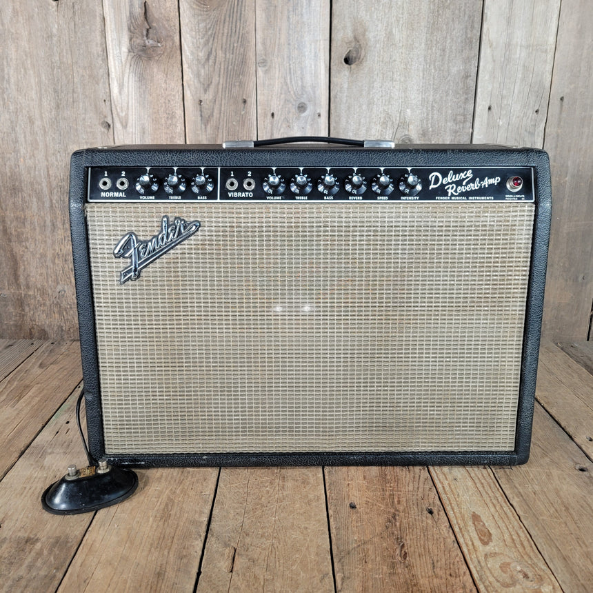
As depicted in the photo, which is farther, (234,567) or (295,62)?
(295,62)

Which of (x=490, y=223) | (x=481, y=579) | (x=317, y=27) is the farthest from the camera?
(x=317, y=27)

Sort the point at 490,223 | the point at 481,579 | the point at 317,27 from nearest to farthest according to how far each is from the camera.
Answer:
the point at 481,579 → the point at 490,223 → the point at 317,27

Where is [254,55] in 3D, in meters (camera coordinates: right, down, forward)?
(-0.09, -0.52, 1.28)

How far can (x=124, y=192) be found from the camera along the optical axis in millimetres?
826

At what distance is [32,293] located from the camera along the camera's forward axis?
145 cm

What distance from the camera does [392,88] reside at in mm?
1305

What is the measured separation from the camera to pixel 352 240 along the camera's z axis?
2.74ft

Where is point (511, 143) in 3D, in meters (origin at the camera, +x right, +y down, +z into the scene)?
(0.49, -0.35, 1.35)

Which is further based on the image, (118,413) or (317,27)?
(317,27)

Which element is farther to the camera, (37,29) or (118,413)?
(37,29)

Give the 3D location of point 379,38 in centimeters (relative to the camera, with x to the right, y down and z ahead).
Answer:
(18, -55, 128)

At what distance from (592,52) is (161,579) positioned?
132 centimetres

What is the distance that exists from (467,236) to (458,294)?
0.28 feet

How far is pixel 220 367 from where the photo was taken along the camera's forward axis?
0.88 m

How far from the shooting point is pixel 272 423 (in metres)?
0.90

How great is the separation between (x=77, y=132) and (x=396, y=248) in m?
0.86

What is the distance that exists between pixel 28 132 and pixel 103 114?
18cm

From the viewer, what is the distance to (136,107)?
1.31 m

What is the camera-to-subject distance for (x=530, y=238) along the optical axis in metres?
0.84

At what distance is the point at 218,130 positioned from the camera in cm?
132

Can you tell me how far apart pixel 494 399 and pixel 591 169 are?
0.75 metres

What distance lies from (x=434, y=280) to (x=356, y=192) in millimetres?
169
